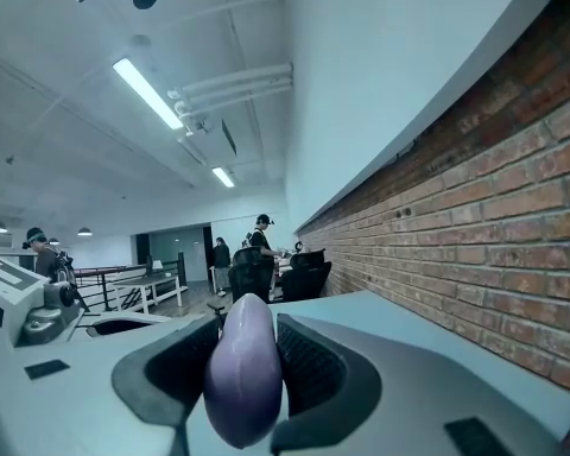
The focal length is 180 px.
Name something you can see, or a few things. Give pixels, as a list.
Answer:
- soap [245, 378]

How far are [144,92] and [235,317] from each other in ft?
7.610

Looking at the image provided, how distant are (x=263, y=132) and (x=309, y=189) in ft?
5.629

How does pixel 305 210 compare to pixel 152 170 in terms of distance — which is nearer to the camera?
pixel 305 210

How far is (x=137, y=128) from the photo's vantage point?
205.5 centimetres

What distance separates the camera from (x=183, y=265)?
4.505 m

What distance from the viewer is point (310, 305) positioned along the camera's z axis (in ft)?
3.490

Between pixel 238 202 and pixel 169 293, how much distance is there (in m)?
3.051

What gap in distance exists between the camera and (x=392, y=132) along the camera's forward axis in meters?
0.529

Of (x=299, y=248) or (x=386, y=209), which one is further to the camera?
(x=299, y=248)

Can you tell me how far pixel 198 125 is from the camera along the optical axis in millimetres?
2003

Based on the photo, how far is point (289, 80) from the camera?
1.600 m

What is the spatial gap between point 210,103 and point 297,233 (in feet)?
11.835

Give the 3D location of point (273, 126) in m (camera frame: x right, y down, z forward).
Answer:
(-0.148, -1.750, 2.846)

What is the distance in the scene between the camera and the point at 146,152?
8.895 feet

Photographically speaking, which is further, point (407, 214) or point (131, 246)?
point (131, 246)

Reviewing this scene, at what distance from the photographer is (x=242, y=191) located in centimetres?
475.7

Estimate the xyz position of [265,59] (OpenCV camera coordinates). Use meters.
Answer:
(-0.135, -1.880, 1.561)
